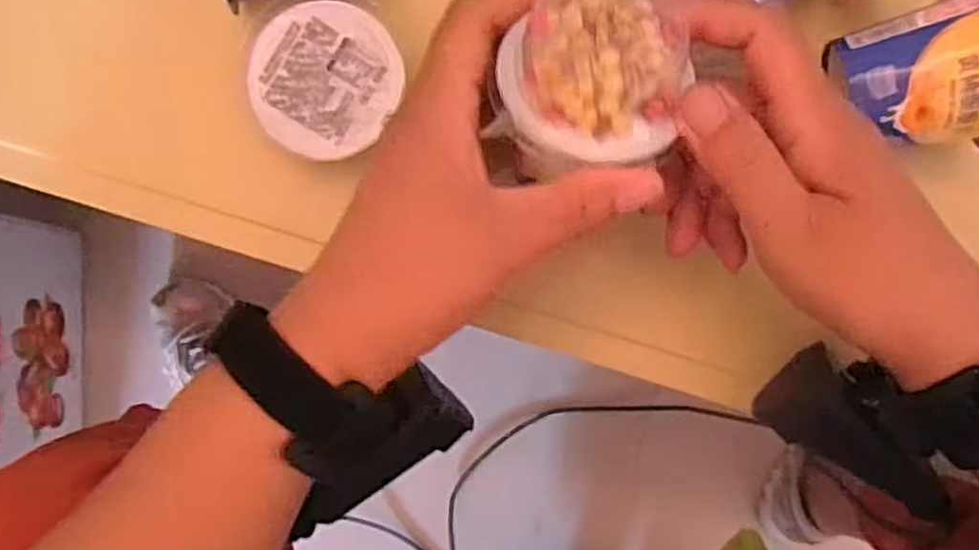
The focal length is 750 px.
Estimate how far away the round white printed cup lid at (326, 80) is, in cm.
34.1
